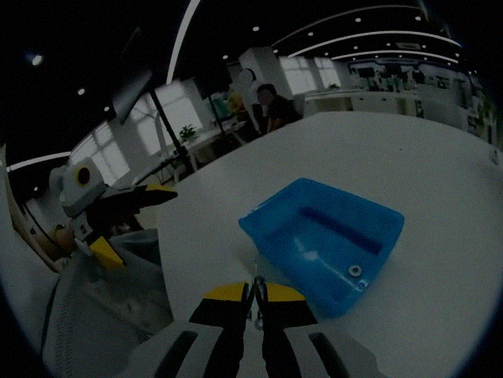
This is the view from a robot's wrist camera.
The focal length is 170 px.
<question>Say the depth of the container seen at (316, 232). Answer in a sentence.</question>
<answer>That's 0.21 m.</answer>
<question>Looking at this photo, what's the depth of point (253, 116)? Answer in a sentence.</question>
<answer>The depth is 2.57 m.</answer>
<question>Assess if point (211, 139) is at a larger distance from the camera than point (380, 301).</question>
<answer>yep</answer>
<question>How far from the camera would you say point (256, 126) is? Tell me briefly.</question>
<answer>Maybe 2.63 m.</answer>
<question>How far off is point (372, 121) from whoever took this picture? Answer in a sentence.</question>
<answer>I'd estimate 0.57 m.</answer>
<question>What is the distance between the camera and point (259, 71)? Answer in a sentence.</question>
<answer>I'd estimate 3.13 m.</answer>
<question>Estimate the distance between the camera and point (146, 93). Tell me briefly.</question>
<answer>Somewhere near 2.91 m.</answer>
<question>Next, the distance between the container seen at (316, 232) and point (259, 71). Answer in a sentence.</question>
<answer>I get 3.99 m.</answer>
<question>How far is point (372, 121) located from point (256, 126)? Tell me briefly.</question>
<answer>Around 2.22 m.</answer>
